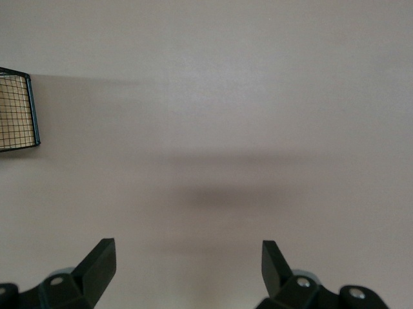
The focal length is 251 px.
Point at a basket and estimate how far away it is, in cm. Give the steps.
Location: (15, 109)
Edge pixels: (20, 71), (20, 149)
Apparent size = 149 − 71 = 78 px
True size ≈ 16.1 cm
Depth = focal length × true size / apparent size = 251 × 16.1 / 78 = 51.8 cm
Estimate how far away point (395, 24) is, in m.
0.49
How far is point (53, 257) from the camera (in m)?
0.60
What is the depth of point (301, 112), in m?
0.53
